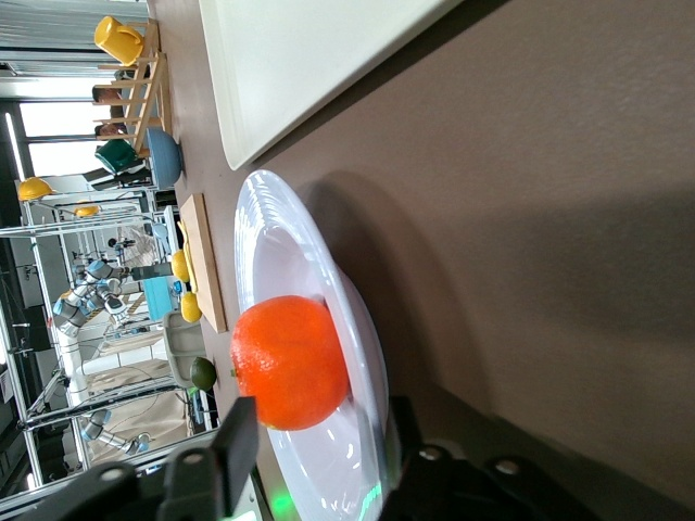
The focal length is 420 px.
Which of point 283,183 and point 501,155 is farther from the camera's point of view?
point 283,183

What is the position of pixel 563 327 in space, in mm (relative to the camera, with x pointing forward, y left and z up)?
(108, -55, -17)

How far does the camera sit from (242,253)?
0.967 feet

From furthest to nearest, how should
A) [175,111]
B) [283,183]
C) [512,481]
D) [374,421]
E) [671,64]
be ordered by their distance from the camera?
[175,111]
[283,183]
[374,421]
[512,481]
[671,64]

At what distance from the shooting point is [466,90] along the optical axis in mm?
124

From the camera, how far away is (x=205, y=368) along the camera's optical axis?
1089mm

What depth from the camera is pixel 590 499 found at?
109 millimetres

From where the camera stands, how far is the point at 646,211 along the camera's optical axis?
0.085 meters

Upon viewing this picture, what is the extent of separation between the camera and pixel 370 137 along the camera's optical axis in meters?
0.178

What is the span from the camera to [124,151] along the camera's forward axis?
101.2 cm

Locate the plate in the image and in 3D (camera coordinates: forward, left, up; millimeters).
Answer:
(272, 239), at (252, 47, 14)

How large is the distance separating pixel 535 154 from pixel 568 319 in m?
0.043

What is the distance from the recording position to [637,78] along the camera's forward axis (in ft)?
0.270

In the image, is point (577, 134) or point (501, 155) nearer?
point (577, 134)

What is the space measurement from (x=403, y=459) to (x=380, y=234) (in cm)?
9.4

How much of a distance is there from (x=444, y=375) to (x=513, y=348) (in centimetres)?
3.9

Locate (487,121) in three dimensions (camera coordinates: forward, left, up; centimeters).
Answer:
(11.9, -3.9, 4.0)

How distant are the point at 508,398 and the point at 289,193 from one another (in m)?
0.117
